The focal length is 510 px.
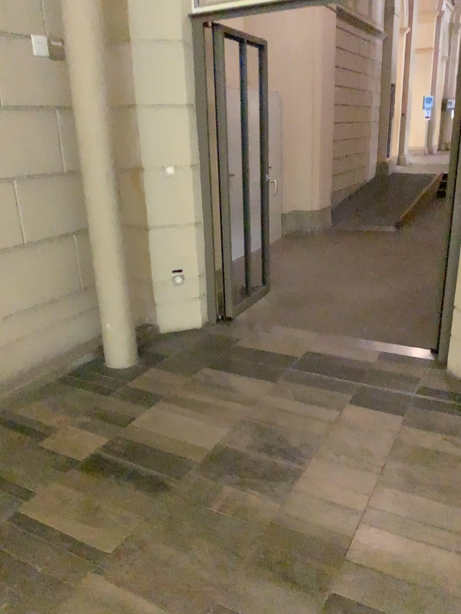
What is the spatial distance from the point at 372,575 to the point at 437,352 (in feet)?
6.25

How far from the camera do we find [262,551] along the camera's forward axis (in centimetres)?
185

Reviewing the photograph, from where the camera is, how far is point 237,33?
3.77 m

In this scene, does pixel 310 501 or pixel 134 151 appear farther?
pixel 134 151

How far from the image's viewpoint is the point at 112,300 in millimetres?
3217

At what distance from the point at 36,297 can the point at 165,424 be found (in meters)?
1.28

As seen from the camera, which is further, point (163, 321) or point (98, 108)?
point (163, 321)

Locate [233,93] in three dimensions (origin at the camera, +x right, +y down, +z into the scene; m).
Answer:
(0.01, -1.62, 3.91)

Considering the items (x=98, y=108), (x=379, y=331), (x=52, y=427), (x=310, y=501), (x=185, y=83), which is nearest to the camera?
(x=310, y=501)

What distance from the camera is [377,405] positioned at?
9.12 feet

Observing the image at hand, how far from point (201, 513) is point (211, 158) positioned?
255 centimetres

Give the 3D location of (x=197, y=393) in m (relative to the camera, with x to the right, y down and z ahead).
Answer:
(-0.20, 0.52, 3.00)

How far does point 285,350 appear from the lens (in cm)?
353

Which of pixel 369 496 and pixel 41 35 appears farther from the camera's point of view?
pixel 41 35

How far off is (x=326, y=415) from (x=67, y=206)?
7.01 ft

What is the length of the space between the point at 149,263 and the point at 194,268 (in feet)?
1.17

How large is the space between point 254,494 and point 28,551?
892mm

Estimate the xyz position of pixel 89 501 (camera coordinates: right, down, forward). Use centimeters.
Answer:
(-60, 82, 214)

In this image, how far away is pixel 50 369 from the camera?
3350 mm

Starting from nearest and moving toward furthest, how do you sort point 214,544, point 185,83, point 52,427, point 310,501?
point 214,544 → point 310,501 → point 52,427 → point 185,83

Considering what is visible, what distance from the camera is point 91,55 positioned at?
2811 millimetres

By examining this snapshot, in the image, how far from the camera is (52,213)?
10.9ft

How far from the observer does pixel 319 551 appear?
6.03 feet
